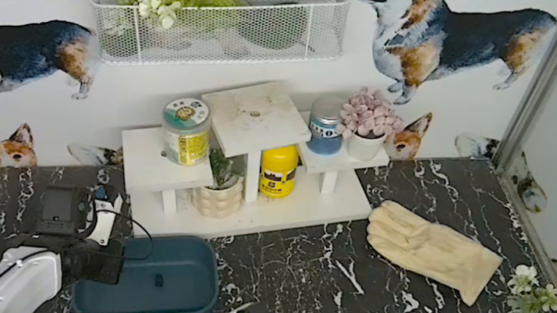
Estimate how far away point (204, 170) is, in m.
1.015
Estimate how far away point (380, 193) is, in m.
1.194
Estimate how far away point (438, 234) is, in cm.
111.4
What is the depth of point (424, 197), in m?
1.192
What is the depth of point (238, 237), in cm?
112.4
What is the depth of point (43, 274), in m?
0.657
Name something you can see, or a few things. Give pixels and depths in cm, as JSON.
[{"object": "teal plastic storage box", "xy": [172, 283], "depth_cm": 105.4}, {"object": "yellow can", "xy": [280, 165], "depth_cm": 109.5}, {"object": "beige work glove", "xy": [449, 258], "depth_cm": 108.4}, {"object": "woven pot green plant", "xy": [223, 198], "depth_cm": 108.1}, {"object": "pink flower pot", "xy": [366, 122], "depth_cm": 94.6}, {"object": "white tiered display shelf", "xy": [261, 167], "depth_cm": 109.8}]
